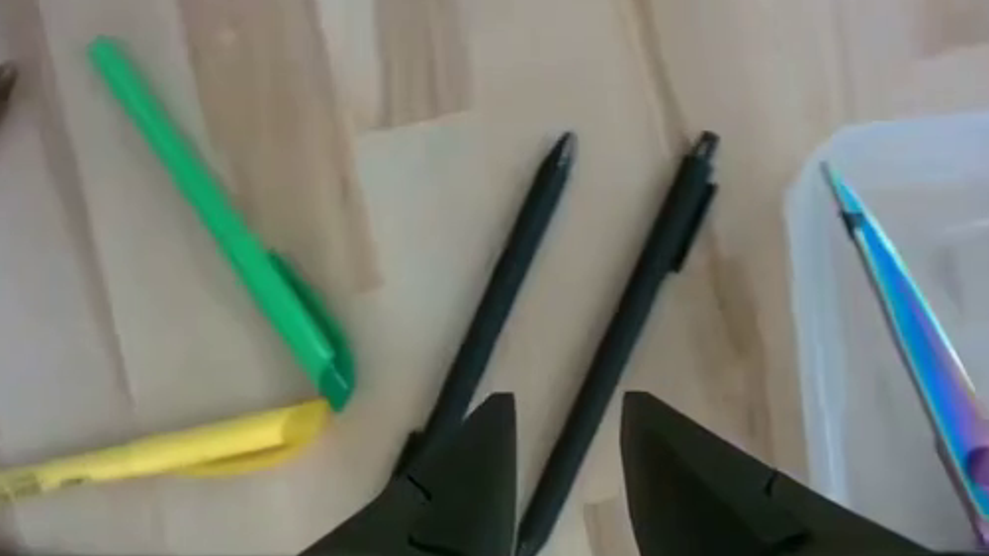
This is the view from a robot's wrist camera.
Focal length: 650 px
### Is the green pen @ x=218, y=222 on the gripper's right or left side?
left

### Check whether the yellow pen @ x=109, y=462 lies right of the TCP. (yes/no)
no

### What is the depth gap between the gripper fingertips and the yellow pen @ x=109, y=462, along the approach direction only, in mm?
70

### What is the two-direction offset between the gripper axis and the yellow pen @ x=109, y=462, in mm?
left by 136, then down by 53

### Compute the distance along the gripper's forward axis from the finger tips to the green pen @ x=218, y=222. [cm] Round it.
9

